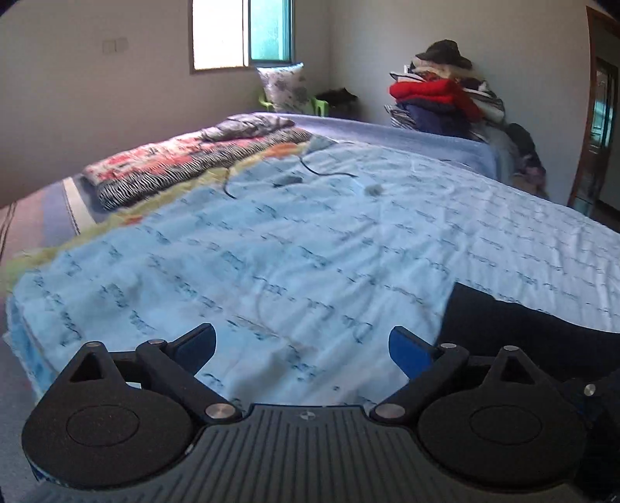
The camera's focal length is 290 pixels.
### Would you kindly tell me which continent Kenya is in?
Kenya is in Africa.

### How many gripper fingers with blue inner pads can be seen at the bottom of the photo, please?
There are two gripper fingers with blue inner pads.

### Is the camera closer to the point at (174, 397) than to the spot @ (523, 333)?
yes

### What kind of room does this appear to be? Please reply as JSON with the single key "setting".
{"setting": "bedroom"}

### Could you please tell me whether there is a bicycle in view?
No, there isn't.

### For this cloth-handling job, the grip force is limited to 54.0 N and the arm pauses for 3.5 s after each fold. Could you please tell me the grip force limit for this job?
The grip force is limited to 54.0 N.

